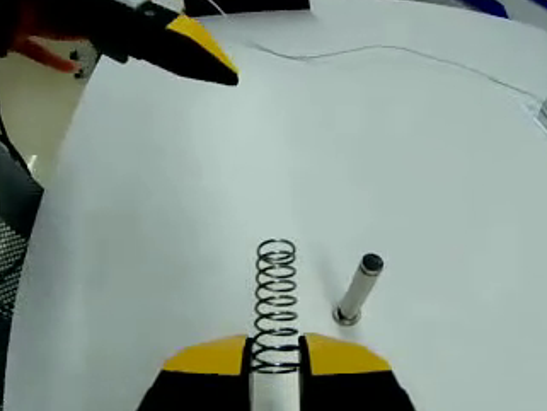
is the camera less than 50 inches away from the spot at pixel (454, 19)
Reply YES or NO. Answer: YES.
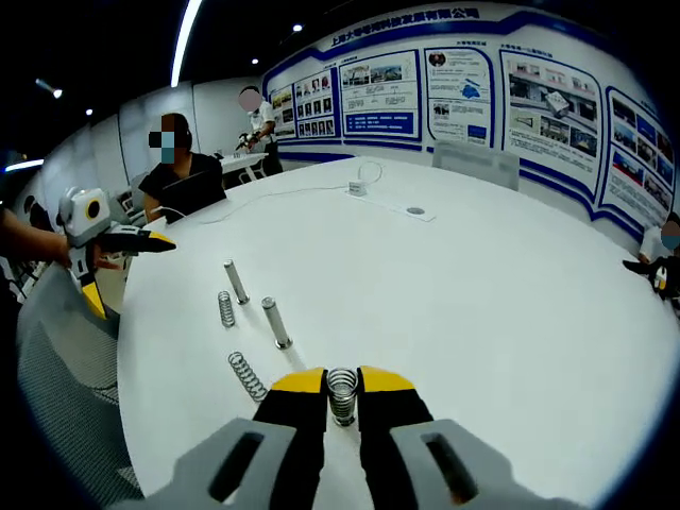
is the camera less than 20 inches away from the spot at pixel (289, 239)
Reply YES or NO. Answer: YES.
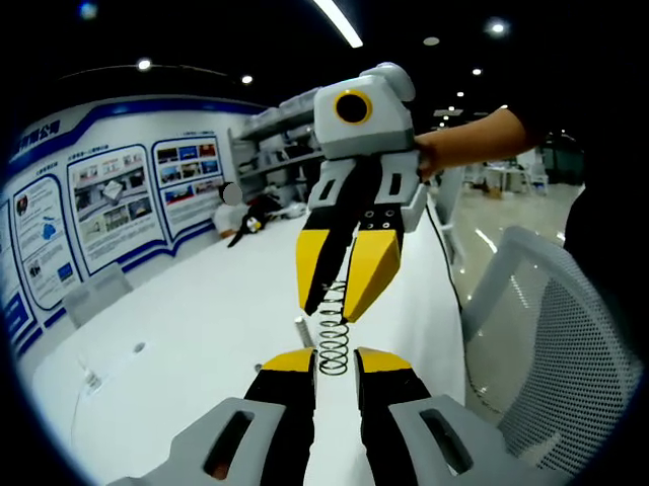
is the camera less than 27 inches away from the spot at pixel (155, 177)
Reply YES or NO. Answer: NO.
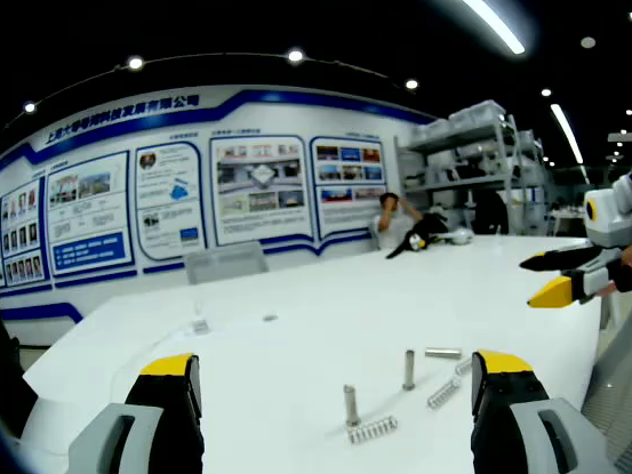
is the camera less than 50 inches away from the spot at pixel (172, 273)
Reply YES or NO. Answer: NO.
